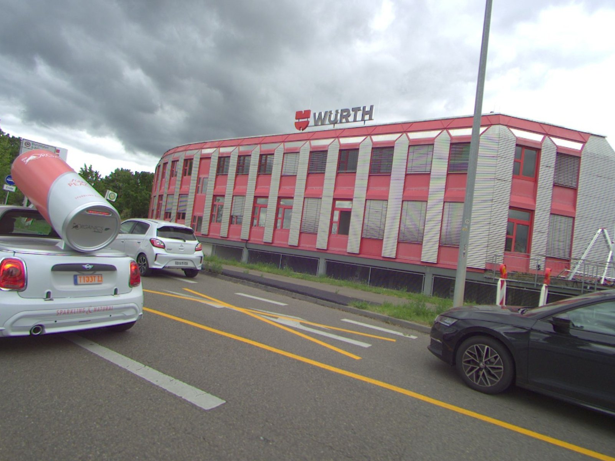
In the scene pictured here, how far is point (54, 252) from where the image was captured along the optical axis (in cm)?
406

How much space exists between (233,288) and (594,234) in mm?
17113

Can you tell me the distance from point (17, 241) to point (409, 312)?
7167 mm

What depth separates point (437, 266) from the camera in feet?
58.9

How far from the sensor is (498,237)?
54.7 ft

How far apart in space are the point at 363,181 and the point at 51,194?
17837 millimetres

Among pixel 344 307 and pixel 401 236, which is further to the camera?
pixel 401 236

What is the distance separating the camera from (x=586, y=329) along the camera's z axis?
12.2 ft

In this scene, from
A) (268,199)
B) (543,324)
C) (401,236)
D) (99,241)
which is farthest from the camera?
(268,199)

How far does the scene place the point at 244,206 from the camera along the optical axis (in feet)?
86.7

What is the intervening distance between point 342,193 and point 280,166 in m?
5.24

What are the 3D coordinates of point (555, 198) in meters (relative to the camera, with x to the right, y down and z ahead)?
(11.56, -1.43, 17.34)

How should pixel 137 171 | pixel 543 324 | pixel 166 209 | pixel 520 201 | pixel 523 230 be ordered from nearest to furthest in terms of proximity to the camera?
pixel 543 324 → pixel 520 201 → pixel 523 230 → pixel 166 209 → pixel 137 171

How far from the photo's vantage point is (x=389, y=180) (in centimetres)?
2010

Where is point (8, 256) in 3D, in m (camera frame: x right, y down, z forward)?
(-2.88, 0.24, 3.77)

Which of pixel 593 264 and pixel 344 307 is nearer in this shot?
pixel 344 307

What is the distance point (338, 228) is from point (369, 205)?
226cm

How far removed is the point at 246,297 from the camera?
890 centimetres

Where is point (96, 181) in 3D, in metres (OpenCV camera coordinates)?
(-38.18, -8.58, 70.51)

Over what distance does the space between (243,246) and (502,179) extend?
16.5 metres

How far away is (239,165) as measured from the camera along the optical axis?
27281 mm

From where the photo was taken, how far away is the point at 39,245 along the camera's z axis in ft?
14.4
